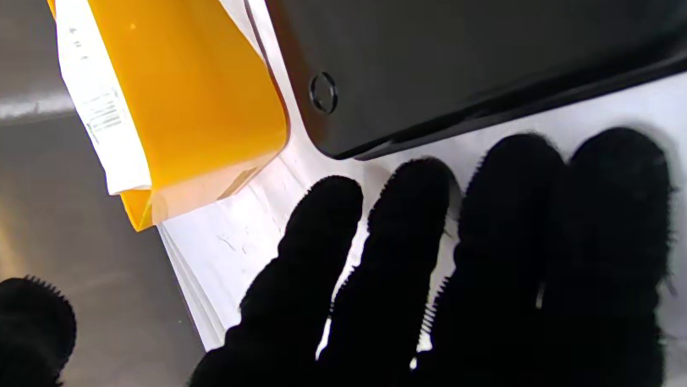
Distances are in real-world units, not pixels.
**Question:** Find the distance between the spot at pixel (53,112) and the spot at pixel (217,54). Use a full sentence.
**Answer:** Taking depth into account, the spot at pixel (53,112) and the spot at pixel (217,54) are 43.0 cm apart.

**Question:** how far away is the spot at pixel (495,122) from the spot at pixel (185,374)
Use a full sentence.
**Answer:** The actual distance between the spot at pixel (185,374) and the spot at pixel (495,122) is close to 48.0 cm.

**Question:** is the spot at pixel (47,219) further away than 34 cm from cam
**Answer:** Yep

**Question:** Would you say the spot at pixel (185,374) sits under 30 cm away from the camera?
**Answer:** Nope

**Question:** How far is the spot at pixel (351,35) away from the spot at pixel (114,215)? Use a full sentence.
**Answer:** Between the spot at pixel (351,35) and the spot at pixel (114,215), the distance is 45.9 cm.

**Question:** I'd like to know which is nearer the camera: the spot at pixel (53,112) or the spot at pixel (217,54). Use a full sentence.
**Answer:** Weighing the spot at pixel (53,112) against the spot at pixel (217,54) for camera distance, the nearer is the spot at pixel (217,54).

